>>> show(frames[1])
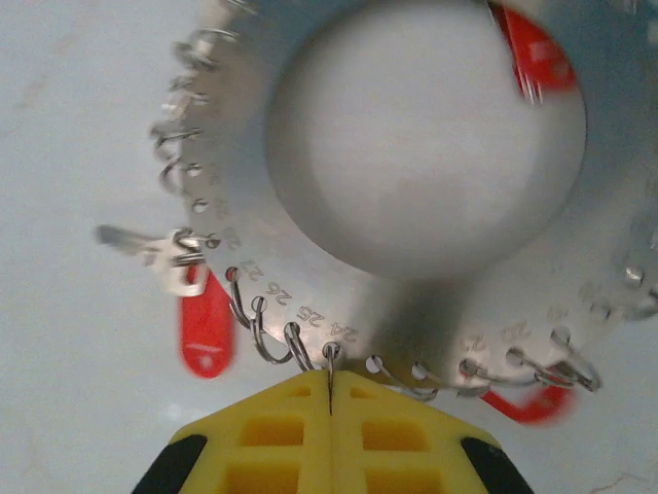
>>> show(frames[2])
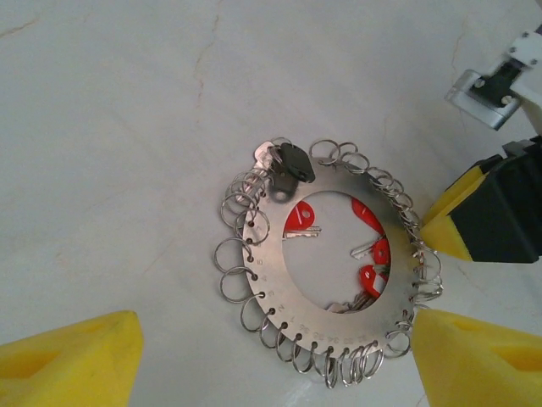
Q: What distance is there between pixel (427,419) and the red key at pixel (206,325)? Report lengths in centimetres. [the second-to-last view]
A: 10.6 cm
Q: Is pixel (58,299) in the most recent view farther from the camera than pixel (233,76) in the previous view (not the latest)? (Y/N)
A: Y
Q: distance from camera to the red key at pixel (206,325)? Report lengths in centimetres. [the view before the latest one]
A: 15.4 cm
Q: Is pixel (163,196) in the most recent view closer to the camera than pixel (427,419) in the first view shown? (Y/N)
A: N
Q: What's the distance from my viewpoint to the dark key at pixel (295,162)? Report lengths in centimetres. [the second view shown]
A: 23.5 cm
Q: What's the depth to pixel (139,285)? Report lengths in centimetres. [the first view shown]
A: 16.1 cm
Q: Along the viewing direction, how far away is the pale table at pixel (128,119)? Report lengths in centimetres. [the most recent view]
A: 21.0 cm
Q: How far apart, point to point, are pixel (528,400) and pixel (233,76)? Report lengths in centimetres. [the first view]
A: 14.7 cm
